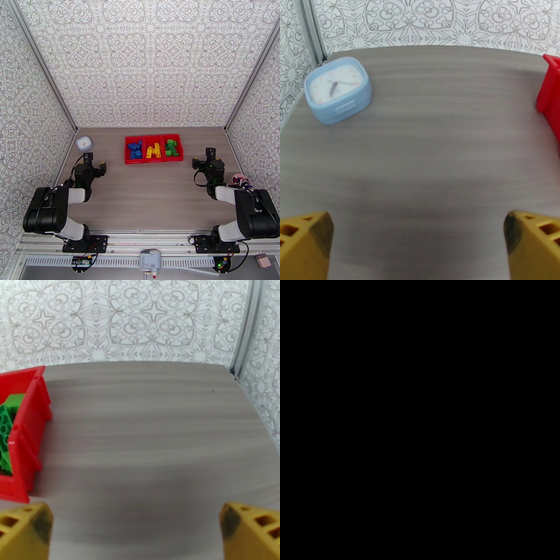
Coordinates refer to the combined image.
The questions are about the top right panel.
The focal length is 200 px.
Is the small pale-blue alarm clock at (338, 90) less than 0.1 metres from the gripper's fingertips? No.
